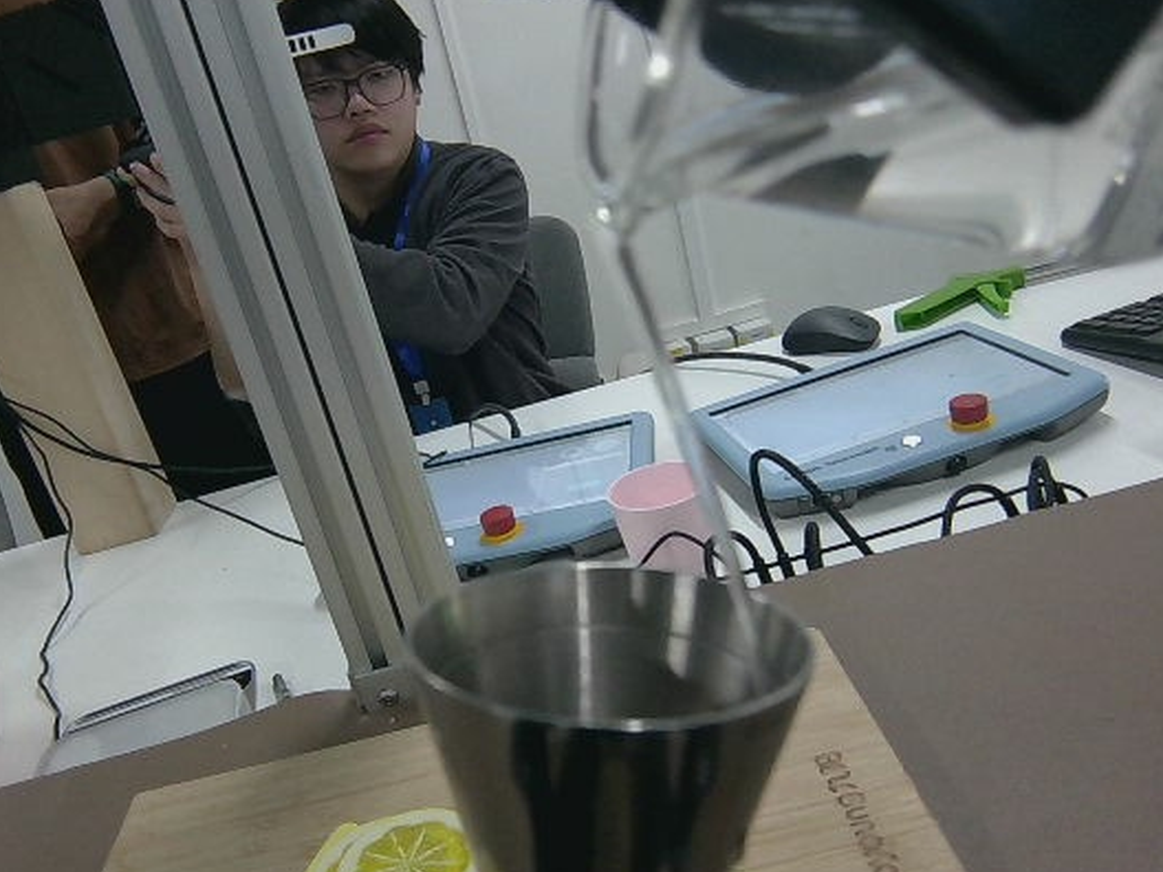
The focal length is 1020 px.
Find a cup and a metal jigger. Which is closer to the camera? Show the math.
Cup: pixel (655, 498), depth ≈ 75.0 cm
Metal jigger: pixel (551, 648), depth ≈ 13.7 cm
Comparison: 13.7 < 75.0
Answer: metal jigger
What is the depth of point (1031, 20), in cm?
11.5
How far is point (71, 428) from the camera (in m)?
1.105
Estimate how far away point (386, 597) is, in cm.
49.8
